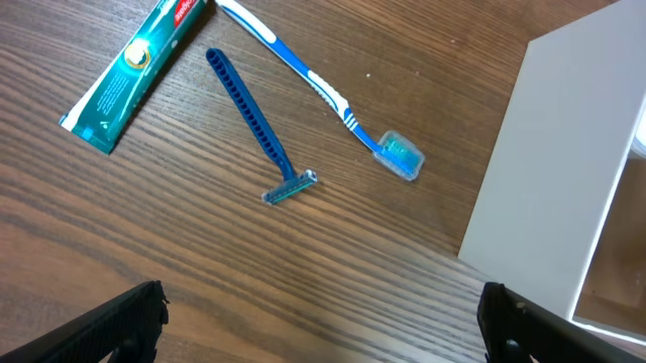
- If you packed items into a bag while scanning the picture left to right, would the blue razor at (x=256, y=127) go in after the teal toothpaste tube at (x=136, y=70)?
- Yes
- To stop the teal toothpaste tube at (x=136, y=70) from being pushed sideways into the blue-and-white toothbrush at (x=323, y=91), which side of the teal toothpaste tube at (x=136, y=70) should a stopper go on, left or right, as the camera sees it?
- Right
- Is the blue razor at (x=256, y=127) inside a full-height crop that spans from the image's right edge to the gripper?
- No
